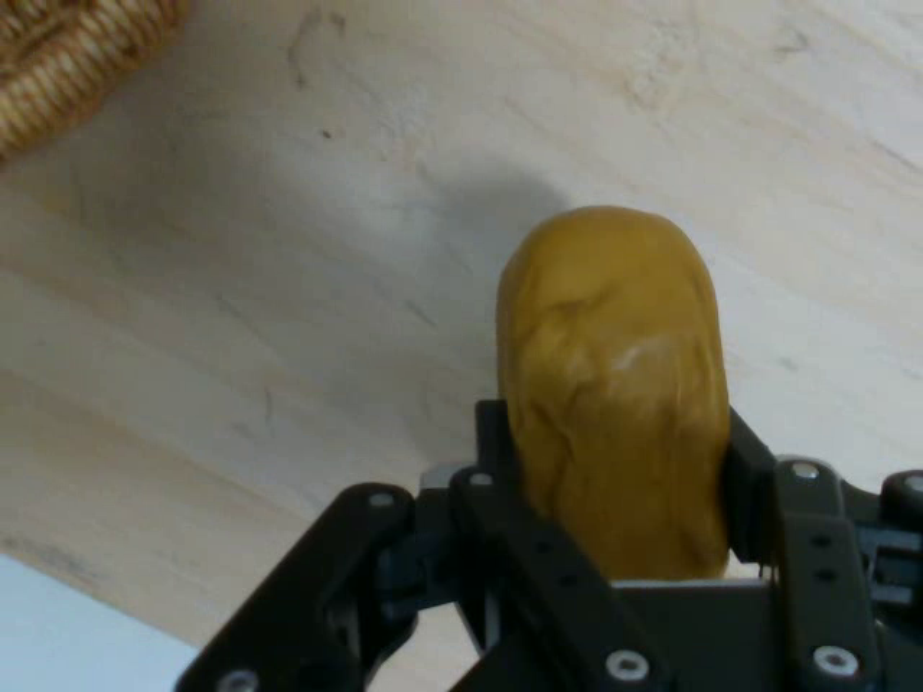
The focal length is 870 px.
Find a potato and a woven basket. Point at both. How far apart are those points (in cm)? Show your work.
Potato: at (613, 385), depth ≈ 16.0 cm
Woven basket: at (68, 51), depth ≈ 15.8 cm
Gap in the image plane ≈ 11.6 cm
Depth gap = 16.0 - 15.8 = 0.2 cm
Total distance = sqrt(gap in the image plane^2 + depth gap^2) = sqrt(11.6^2 + 0.2^2) = 11.6 cm
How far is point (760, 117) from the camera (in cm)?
23.6
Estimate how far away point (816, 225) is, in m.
0.237
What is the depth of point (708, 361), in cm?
16.7
